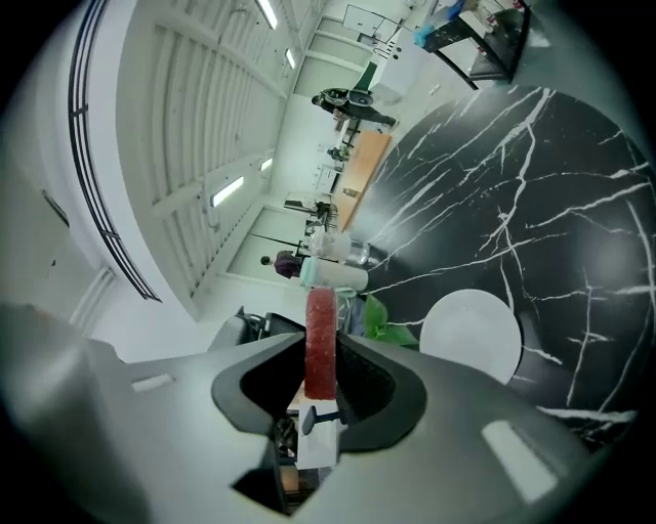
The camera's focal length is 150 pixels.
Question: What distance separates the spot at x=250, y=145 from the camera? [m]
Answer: 3.483 meters

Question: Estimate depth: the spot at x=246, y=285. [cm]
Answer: 355.8 centimeters

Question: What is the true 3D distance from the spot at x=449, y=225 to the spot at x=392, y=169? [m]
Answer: 0.326 meters

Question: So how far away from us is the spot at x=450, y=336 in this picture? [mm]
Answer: 190 millimeters

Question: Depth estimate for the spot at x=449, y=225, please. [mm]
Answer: 237 millimeters

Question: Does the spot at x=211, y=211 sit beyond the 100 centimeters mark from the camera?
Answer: Yes

